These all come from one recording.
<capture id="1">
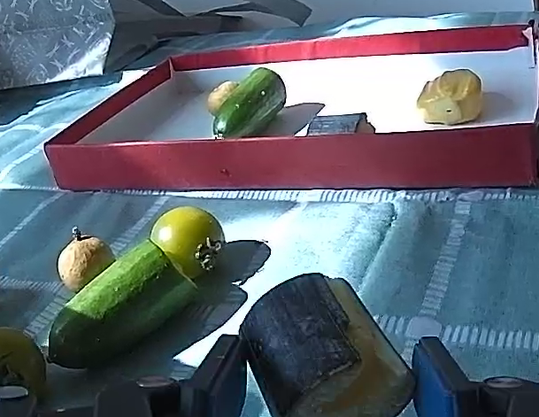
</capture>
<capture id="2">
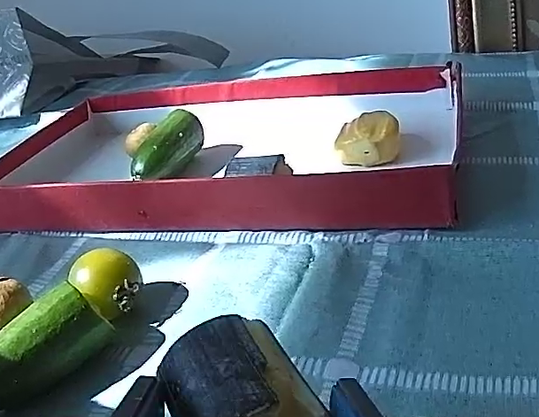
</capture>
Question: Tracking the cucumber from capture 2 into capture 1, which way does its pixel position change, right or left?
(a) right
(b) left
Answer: a

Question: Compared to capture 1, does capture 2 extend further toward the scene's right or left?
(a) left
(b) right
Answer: b

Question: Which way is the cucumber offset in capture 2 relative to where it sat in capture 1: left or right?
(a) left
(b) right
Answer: a

